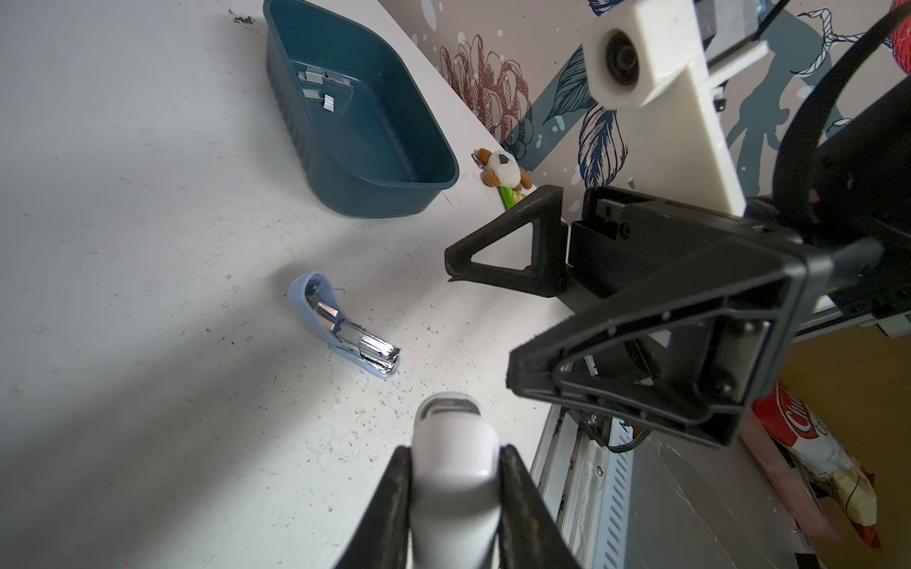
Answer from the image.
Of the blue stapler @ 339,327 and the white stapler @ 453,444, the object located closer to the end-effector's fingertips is the white stapler.
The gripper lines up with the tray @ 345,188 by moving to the left.
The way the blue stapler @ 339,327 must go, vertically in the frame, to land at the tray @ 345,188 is up.
